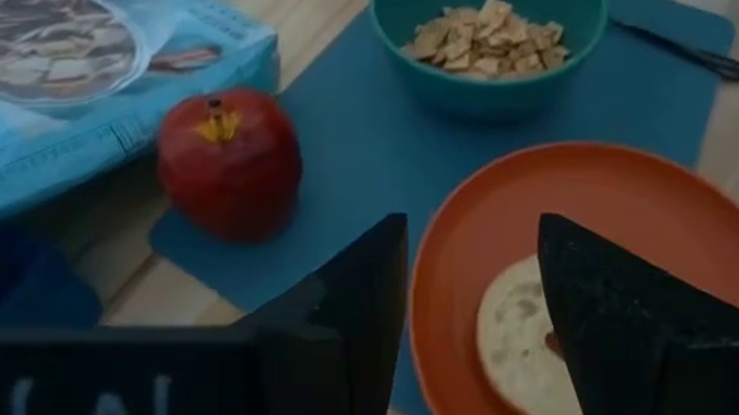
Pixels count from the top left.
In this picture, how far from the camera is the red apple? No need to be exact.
23 centimetres
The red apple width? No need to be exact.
7 centimetres
